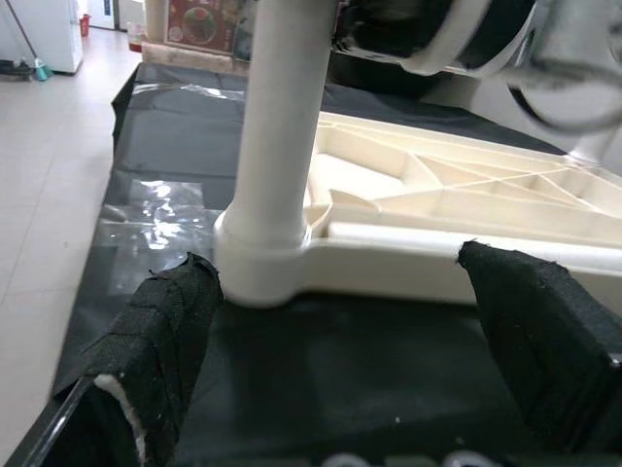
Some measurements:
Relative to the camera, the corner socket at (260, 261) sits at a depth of 214 millimetres.
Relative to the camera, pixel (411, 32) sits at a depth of 149 millimetres.
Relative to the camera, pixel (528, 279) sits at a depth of 79 millimetres.
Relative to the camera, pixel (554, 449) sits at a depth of 67 millimetres.
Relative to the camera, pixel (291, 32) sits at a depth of 171 millimetres.
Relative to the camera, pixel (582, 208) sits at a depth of 310 millimetres.
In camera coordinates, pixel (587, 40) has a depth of 158 millimetres.
